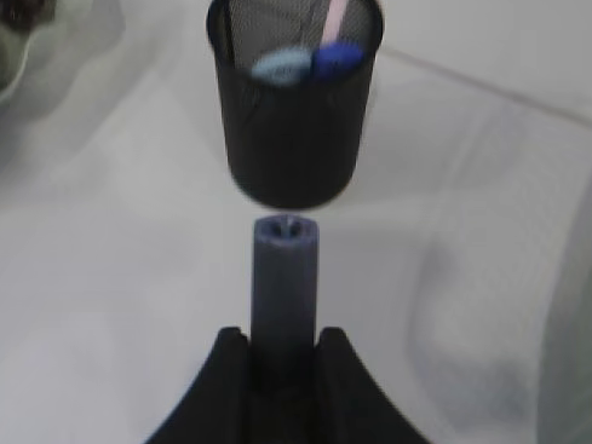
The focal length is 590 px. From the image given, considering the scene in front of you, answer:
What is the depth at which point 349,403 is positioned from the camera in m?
0.09

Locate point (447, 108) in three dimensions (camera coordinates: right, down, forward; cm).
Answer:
(9.7, -7.3, 38.3)

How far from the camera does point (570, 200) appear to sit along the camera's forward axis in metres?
0.35

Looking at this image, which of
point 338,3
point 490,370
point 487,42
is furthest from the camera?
point 487,42

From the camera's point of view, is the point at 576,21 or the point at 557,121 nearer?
the point at 557,121

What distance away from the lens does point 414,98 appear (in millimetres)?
387

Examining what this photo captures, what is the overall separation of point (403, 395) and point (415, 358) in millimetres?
20

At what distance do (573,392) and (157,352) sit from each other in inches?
7.77

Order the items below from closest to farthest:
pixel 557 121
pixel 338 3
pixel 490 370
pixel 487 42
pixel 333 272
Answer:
pixel 338 3 → pixel 490 370 → pixel 333 272 → pixel 557 121 → pixel 487 42

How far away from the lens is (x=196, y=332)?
1.026 feet

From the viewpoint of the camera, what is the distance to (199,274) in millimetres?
329

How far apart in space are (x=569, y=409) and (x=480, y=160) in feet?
0.51

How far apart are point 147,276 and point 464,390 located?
0.18m

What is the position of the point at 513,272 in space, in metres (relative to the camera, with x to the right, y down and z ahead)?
(0.119, 0.028, 0.329)

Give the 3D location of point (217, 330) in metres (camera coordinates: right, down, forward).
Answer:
(-0.042, 0.058, 0.313)

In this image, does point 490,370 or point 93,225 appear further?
point 93,225

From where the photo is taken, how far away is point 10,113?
38.1 cm

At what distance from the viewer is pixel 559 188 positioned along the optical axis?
0.35 m

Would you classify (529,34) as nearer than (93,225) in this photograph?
No

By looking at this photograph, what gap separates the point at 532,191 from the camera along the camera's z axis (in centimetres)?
35.3

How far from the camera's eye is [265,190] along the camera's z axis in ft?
1.10

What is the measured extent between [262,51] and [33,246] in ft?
0.56

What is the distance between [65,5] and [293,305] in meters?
0.35
